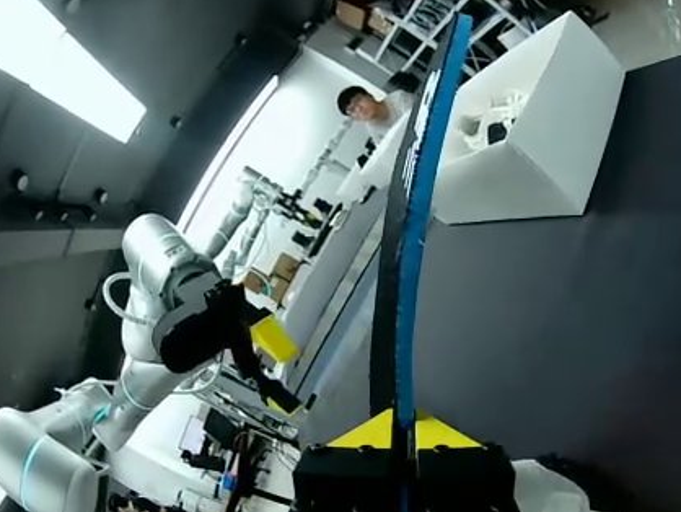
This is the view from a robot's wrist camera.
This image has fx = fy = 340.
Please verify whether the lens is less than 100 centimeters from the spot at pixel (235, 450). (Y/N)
N.

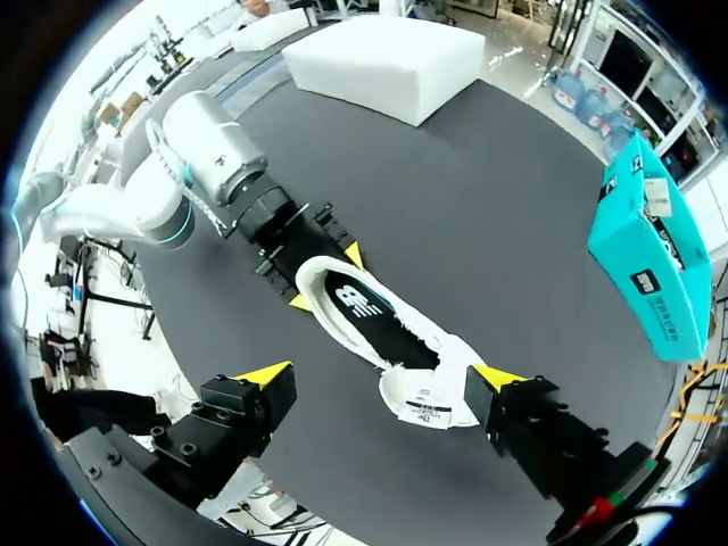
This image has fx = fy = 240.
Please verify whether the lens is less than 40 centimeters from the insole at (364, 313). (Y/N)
Y.

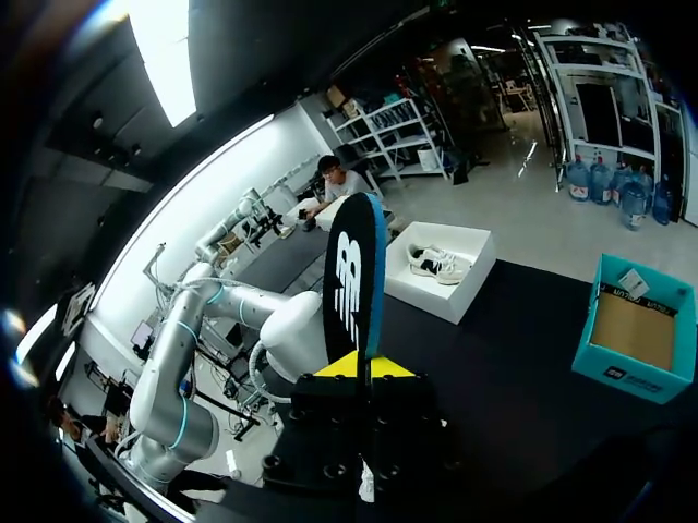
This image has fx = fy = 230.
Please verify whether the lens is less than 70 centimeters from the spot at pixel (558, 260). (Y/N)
N.

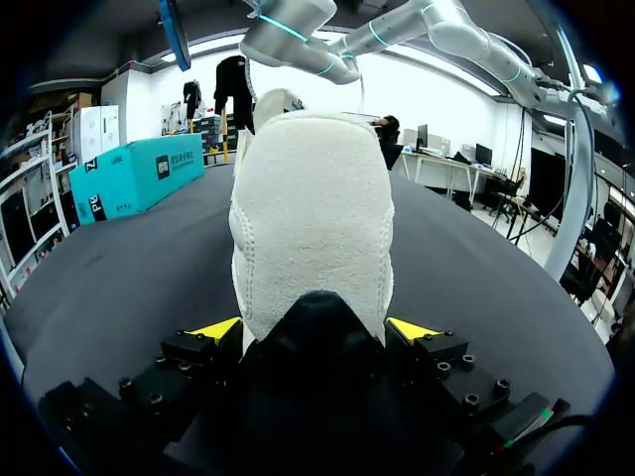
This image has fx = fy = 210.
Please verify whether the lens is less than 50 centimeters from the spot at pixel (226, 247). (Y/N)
Y.

